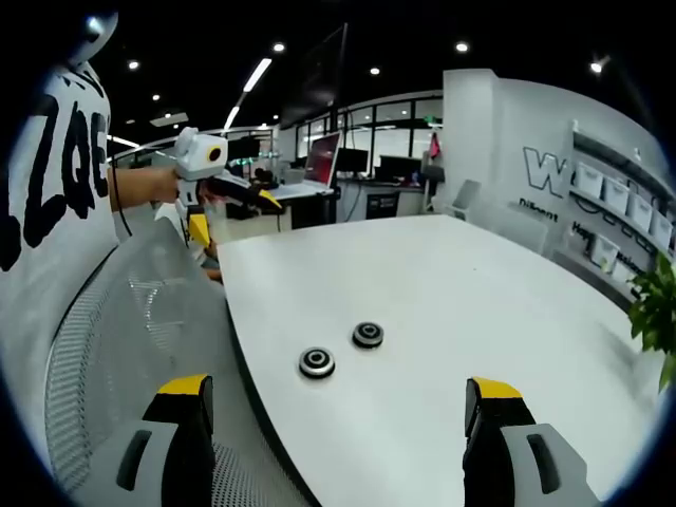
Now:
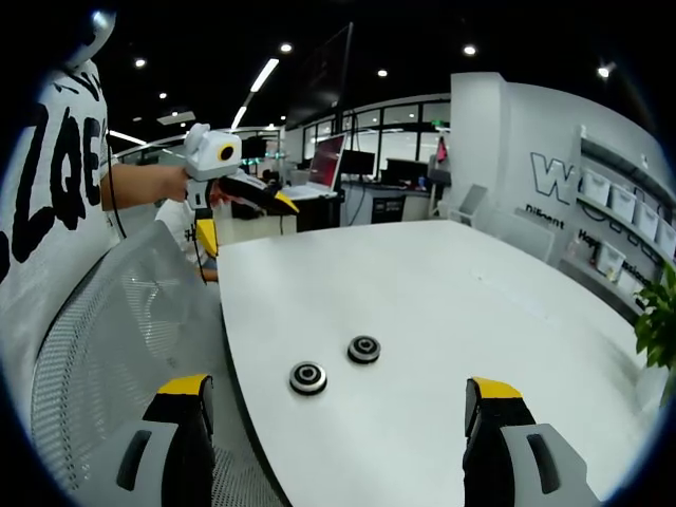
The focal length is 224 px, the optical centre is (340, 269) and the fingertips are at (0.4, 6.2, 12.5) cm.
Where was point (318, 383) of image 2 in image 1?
[326, 367]
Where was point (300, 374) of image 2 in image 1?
[309, 359]
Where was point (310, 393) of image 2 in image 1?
[318, 377]
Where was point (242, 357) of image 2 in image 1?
[250, 347]
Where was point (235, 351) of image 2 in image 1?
[242, 341]
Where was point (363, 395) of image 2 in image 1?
[370, 378]
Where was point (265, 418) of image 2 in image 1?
[277, 401]
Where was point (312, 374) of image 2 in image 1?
[320, 358]
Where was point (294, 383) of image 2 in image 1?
[303, 368]
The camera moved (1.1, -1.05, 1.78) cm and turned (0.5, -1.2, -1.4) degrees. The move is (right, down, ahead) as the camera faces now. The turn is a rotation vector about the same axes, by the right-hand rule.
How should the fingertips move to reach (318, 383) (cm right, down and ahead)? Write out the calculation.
In image 1: (326, 367)
Lens distortion: too large to triangulate
Depth ≈ 22.6 cm
Right of the camera ≈ -2.4 cm
Down from the camera ≈ 12.6 cm
From the fingertips = (right, down, depth) - fingertips = (-2.4, 12.6, 22.6) - (0.4, 6.2, 12.5) = (-2.8, 6.4, 10.1) cm
Between the fingers? no
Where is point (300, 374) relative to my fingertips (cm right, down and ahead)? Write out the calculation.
In image 1: (309, 359)
Lens distortion: too large to triangulate
Depth ≈ 23.3 cm
Right of the camera ≈ -4.5 cm
Down from the camera ≈ 11.9 cm
From the fingertips = (right, down, depth) - fingertips = (-4.5, 11.9, 23.3) - (0.4, 6.2, 12.5) = (-4.9, 5.7, 10.8) cm
Between the fingers? no
